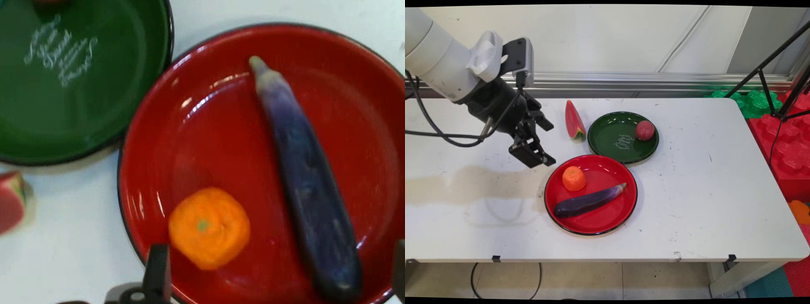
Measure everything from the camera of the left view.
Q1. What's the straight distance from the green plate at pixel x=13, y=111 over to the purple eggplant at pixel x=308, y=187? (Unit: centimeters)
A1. 27.0

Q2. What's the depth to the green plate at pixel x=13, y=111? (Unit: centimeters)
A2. 45.4

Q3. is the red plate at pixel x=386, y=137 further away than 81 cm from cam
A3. no

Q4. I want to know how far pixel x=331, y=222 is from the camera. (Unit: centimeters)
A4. 36.9

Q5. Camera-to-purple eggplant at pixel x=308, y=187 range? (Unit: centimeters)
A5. 38.1

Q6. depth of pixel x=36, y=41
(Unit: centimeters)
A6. 46.8

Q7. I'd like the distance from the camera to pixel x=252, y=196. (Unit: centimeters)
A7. 41.6

